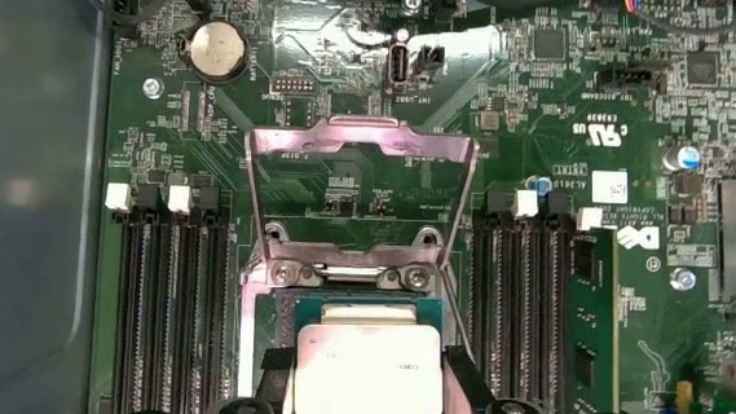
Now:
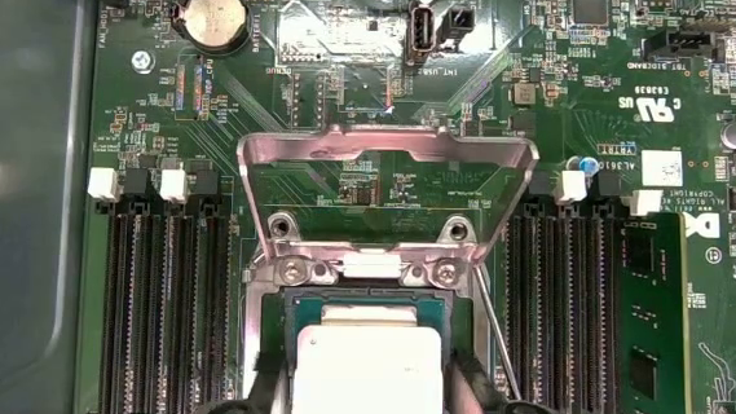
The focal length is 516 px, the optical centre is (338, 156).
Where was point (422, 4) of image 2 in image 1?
[399, 42]
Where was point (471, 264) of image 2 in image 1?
[438, 268]
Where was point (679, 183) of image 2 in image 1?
[624, 200]
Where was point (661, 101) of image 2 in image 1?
[610, 127]
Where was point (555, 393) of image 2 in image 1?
[511, 384]
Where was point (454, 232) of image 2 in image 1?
[426, 241]
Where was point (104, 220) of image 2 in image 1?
[118, 228]
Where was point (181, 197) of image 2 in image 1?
[186, 209]
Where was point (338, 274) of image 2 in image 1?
[322, 278]
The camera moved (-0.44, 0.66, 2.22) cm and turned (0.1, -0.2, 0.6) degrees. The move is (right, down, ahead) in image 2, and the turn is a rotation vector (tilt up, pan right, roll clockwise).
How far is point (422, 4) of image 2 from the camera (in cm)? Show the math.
Match in image 1: (399, 42)
Lens distortion: small
Corrected for the turn = (399, 42) rotated by (-0.1, 0.2, -0.6) degrees = (400, 42)
Disparity in y = 42 - 4 = 38 px
Pixels from centre = 42 - 156 = -114 px
Depth = (focal length · move down - pixels from centre · move ahead) / disparity = (516 · 0.66 - (-114) · 2.22) / 38 = (340.56 - (-253.08)) / 38 = 593.64 / 38 = 15.6 cm
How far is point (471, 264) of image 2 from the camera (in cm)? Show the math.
Match in image 1: (438, 268)
Lens distortion: small
Corrected for the turn = (438, 268) rotated by (-0.1, 0.2, -0.6) degrees = (441, 268)
Disparity in x = 441 - 471 = -30 px
Pixels from centre = 441 - 338 = 103 px
Depth = (focal length · move right - pixels from centre · move ahead) / disparity = (516 · (-0.44) - 103 · 2.22) / (-30) = (-227.04 - 228.66) / (-30) = -455.7 / (-30) = 15.2 cm
